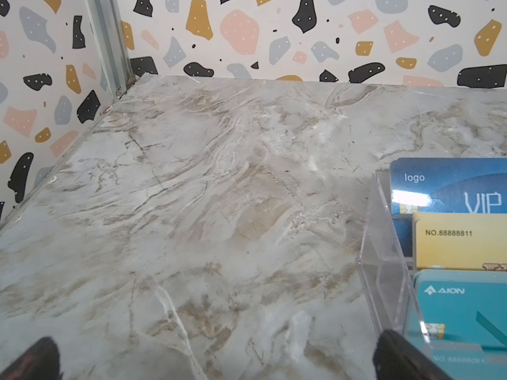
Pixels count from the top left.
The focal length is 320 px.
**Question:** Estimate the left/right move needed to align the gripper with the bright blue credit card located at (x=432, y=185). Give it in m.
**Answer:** Right: 0.132 m.

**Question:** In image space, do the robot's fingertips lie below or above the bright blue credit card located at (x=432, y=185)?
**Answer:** Below.

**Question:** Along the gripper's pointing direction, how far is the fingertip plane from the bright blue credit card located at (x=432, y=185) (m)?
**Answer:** About 0.108 m.

